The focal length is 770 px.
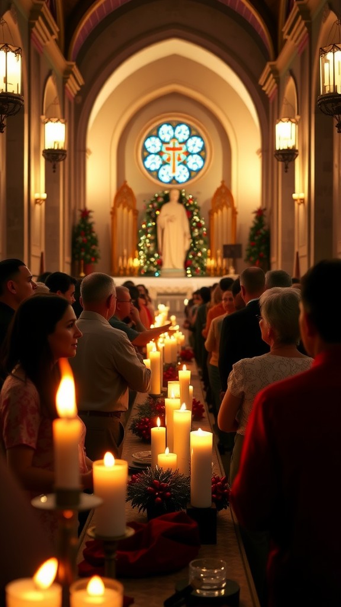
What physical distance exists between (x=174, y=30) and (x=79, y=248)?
6.13 meters

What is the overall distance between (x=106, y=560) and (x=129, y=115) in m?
21.7

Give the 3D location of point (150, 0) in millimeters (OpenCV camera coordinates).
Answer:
(-510, -7558, 19172)

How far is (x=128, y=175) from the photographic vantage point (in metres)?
22.6

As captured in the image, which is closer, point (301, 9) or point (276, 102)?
point (301, 9)

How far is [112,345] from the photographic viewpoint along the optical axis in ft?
14.0

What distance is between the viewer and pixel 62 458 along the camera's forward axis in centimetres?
120

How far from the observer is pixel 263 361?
10.9ft

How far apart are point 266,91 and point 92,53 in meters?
4.40

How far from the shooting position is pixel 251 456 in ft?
6.22

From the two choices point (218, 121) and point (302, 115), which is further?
point (218, 121)

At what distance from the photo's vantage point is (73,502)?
1.18m

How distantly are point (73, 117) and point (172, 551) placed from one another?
16.7 m

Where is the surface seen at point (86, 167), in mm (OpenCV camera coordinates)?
(-2155, -3471, 19625)

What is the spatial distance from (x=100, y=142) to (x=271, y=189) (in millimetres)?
6107

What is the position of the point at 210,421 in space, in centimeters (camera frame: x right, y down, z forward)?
(28, 82, 533)

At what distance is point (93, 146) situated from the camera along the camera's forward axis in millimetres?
22000

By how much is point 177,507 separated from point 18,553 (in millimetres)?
1132

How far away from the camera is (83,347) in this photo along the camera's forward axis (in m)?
4.27

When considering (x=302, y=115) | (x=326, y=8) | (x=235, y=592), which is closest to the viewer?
(x=235, y=592)

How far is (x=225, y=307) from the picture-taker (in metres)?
7.59

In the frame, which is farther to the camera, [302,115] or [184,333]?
[184,333]

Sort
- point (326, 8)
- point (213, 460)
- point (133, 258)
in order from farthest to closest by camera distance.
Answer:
point (133, 258) → point (326, 8) → point (213, 460)
